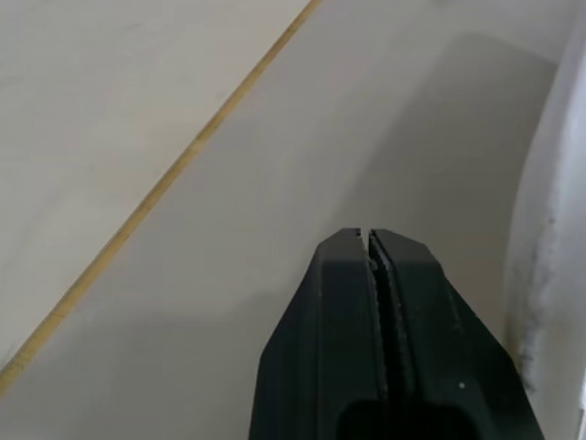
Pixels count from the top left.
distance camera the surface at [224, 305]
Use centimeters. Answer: around 14.7 centimeters
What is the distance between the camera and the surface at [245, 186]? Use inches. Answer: around 6.8 inches
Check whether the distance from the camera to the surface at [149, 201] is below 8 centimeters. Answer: no
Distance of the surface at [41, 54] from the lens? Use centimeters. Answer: around 23.5 centimeters
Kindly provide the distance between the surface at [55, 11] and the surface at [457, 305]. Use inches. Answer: around 10.2 inches
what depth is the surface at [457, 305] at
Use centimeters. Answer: around 7.0 centimeters
